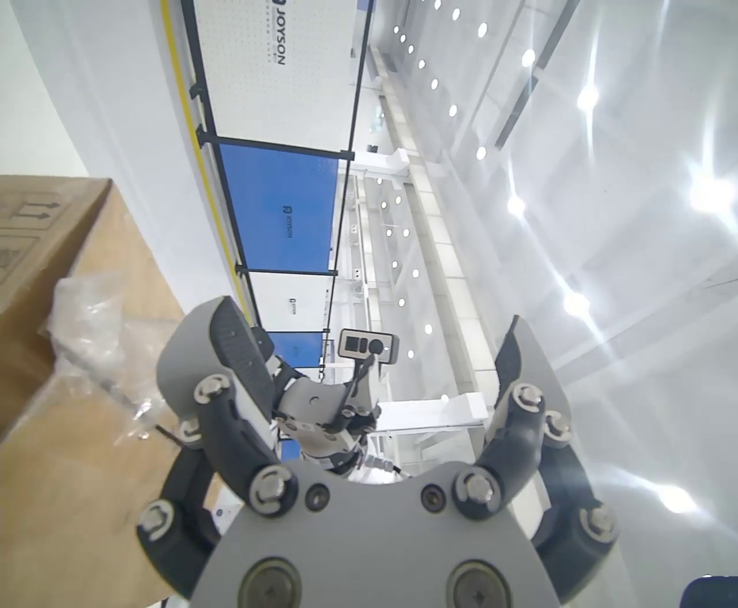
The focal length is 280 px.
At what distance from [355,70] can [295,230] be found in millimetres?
1455

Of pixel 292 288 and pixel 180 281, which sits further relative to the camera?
pixel 292 288

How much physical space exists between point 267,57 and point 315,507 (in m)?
2.34

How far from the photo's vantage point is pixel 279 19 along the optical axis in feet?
4.89

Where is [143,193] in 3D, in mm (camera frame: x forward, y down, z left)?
(1369, -578, 1216)

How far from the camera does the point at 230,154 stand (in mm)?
2110

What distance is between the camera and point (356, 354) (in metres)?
0.31

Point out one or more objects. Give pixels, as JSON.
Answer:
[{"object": "box", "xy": [37, 296]}]

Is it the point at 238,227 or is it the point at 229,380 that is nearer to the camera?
the point at 229,380

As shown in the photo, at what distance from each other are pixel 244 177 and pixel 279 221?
0.51 m

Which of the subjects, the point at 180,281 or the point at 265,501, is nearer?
the point at 265,501

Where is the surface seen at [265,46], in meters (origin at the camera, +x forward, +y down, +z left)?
(1.596, -1.582, 0.686)

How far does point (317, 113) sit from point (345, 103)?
208mm

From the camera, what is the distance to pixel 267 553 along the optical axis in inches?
1.93

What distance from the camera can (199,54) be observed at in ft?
5.18

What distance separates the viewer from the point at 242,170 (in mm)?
2227

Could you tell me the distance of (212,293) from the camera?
240.6 centimetres

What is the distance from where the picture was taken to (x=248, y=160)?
2.17 meters
